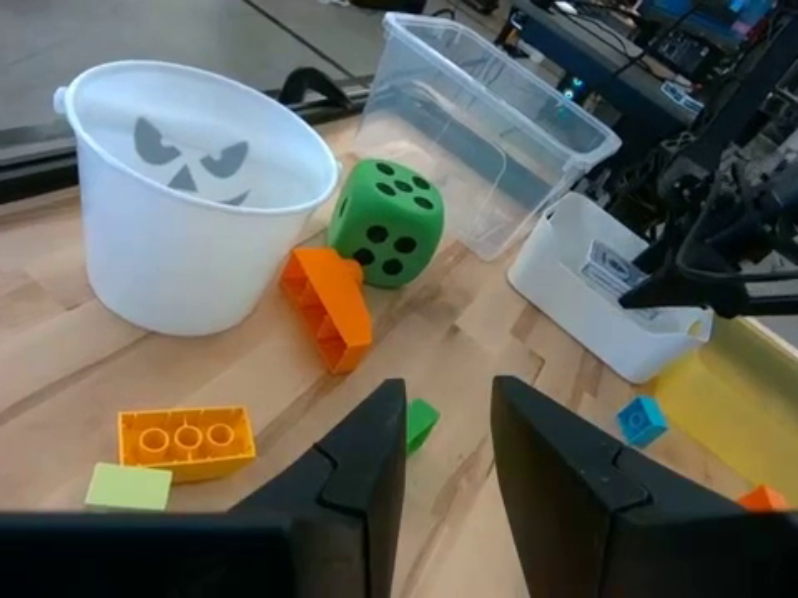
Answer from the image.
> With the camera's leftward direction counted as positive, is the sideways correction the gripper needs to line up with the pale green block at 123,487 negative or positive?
positive
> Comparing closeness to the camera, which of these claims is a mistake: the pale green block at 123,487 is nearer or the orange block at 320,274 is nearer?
the orange block is nearer
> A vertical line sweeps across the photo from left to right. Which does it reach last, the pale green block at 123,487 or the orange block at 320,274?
the orange block
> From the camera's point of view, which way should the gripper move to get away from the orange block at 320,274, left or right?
right
